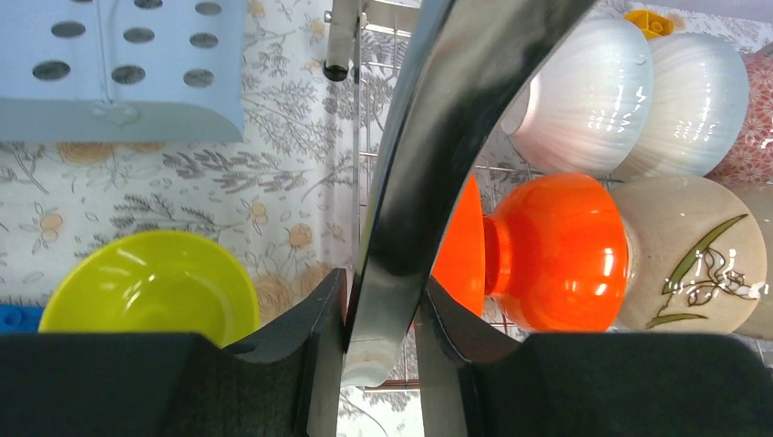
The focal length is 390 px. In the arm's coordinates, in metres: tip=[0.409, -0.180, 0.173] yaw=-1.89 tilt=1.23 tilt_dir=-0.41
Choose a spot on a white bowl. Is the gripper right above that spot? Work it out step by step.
White bowl: at (572, 122)
Where the gripper would land: (382, 272)
Gap right in the image ≈ 0.135 m
Gap up in the image ≈ 0.114 m
Image right, in the arm's axes = (cos(yaw), sin(yaw)) = (cos(-1.89), sin(-1.89)) = (-0.314, -0.949)
Image up, in the arm's axes = (-sin(yaw), cos(yaw)) = (0.949, -0.314)
Move = gap right × image right + gap up × image up = 0.135 × (-0.314, -0.949) + 0.114 × (0.949, -0.314) = (0.066, -0.164) m
Target = tip + move = (0.409, -0.180) + (0.066, -0.164) = (0.475, -0.344) m
Distance to move = √(0.066² + (-0.164)²) = 0.177 m
Lined up (within 0.02 m)? 0.177 ≥ 0.02, so no
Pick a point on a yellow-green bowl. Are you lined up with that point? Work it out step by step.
Yellow-green bowl: at (162, 282)
Where the gripper would land: (382, 272)
Gap right in the image ≈ -0.116 m
Gap up in the image ≈ 0.017 m, ignoring height (the point only appears below the landing spot because of the viewpoint)
Image right, in the arm's axes = (cos(yaw), sin(yaw)) = (cos(-1.89), sin(-1.89)) = (-0.314, -0.949)
Image up, in the arm's axes = (-sin(yaw), cos(yaw)) = (0.949, -0.314)
Move = gap right × image right + gap up × image up = -0.116 × (-0.314, -0.949) + 0.017 × (0.949, -0.314) = (0.053, 0.105) m
Target = tip + move = (0.409, -0.180) + (0.053, 0.105) = (0.462, -0.075) m
Distance to move = √(0.053² + 0.105²) = 0.118 m
Lined up (within 0.02 m)? 0.118 ≥ 0.02, so no
